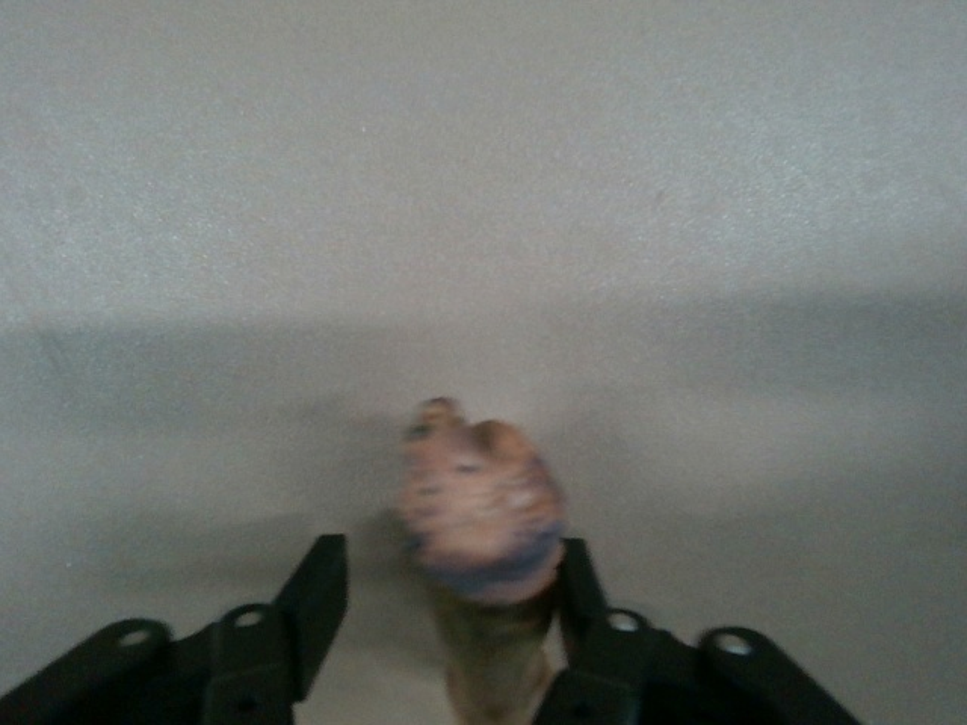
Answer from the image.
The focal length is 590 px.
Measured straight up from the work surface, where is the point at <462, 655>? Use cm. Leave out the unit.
4.1
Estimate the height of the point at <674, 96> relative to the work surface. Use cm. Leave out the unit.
0.0
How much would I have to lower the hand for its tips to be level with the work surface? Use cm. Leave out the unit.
1.6
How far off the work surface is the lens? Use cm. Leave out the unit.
16.9
